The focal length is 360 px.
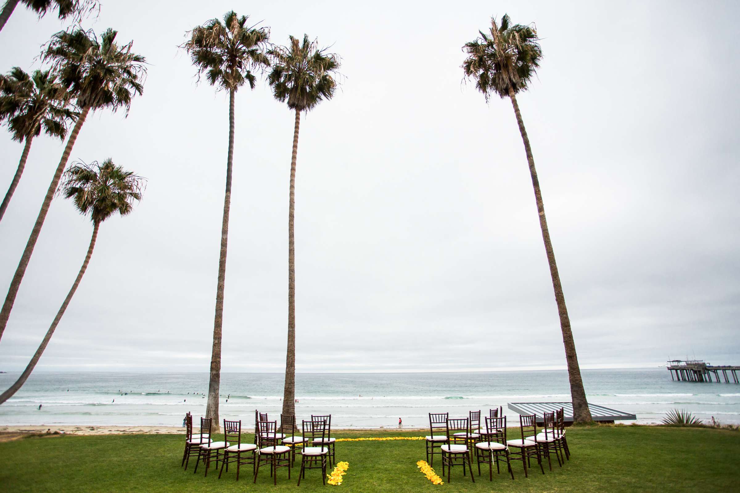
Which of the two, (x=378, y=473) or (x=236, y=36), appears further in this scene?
(x=236, y=36)

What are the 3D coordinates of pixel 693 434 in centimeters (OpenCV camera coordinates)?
(747, 434, 841)

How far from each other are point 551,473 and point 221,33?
723 inches

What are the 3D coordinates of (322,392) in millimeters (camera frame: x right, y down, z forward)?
(-10101, 30759, 76625)

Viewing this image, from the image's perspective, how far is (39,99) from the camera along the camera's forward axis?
47.9 ft

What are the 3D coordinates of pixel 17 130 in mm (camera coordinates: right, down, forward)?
(-14271, -4703, 14734)

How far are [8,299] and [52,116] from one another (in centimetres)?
993

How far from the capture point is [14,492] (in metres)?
5.05

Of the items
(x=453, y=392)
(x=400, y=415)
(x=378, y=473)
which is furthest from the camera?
(x=453, y=392)

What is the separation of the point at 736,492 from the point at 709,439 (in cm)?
292

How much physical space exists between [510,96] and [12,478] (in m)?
18.7

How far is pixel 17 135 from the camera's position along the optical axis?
1472cm

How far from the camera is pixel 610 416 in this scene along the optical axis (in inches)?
667

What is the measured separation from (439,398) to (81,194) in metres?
55.8

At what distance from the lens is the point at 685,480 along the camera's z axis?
18.1 ft

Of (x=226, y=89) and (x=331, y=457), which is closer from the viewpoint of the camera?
(x=331, y=457)

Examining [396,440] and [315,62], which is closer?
[396,440]

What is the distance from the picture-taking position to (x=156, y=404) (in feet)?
165

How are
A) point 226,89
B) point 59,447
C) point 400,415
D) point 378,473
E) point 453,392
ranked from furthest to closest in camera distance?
point 453,392, point 400,415, point 226,89, point 59,447, point 378,473

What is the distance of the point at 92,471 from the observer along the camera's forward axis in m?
7.53

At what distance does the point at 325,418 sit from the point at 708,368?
9800 cm

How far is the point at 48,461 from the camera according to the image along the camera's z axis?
7.64 m

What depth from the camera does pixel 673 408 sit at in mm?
37469
